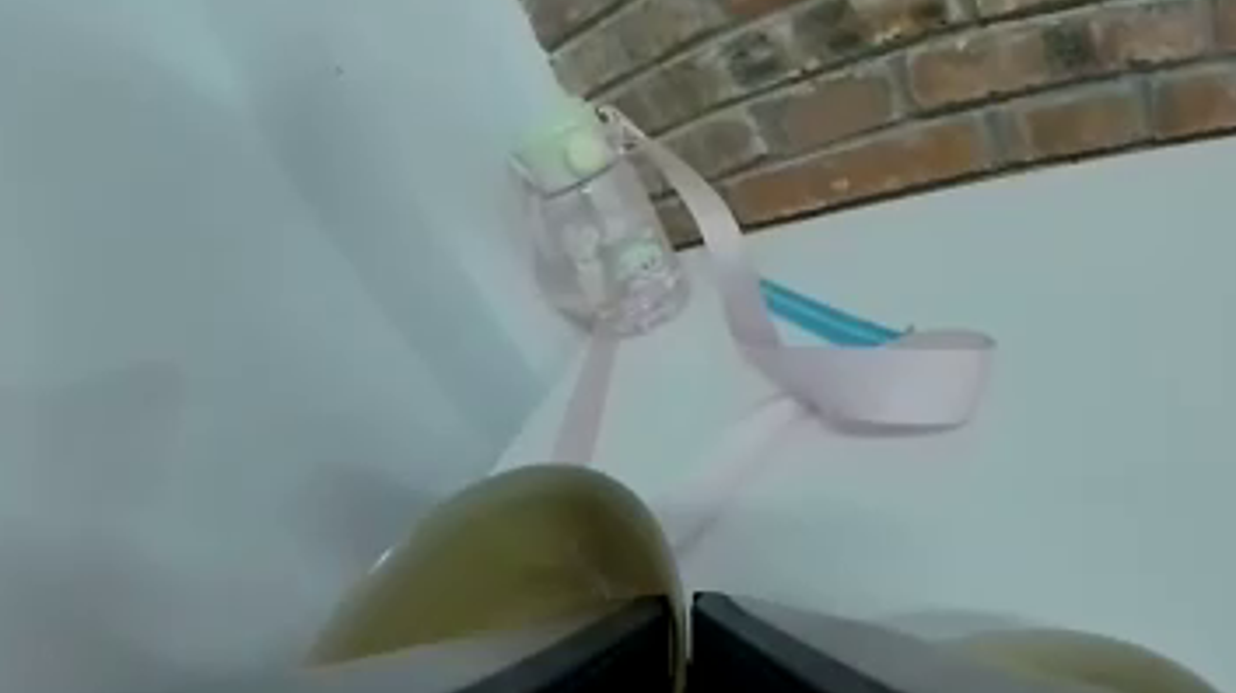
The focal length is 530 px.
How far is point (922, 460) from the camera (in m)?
0.216
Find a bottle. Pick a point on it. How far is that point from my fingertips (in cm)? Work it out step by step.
Where the fingertips would meet: pixel (652, 589), depth ≈ 10.7 cm
Bottle: pixel (607, 271), depth ≈ 38.9 cm
Forward = object depth − fingertip depth = 38.9 − 10.7 = 28.2 cm
Right of the fingertips ≈ -5.1 cm
Down from the fingertips ≈ -10.6 cm
Distance = √(forward² + right² + down²) = √(28.2² + (-5.1)² + (-10.6)²) = 30.6 cm
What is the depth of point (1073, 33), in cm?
30.0
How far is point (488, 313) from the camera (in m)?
0.411
